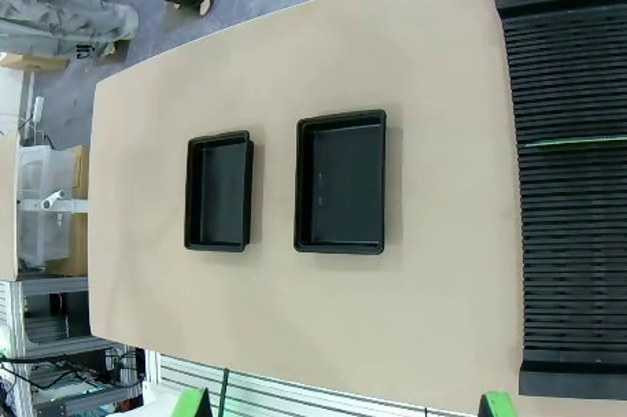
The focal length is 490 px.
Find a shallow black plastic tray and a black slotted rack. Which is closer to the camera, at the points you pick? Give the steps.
Shallow black plastic tray: pixel (342, 148), depth ≈ 67.7 cm
Black slotted rack: pixel (589, 121), depth ≈ 48.7 cm
Compare the depths: 48.7 < 67.7
Answer: black slotted rack
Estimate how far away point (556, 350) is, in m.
0.52
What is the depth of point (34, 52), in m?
2.03
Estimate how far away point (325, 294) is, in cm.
70.3
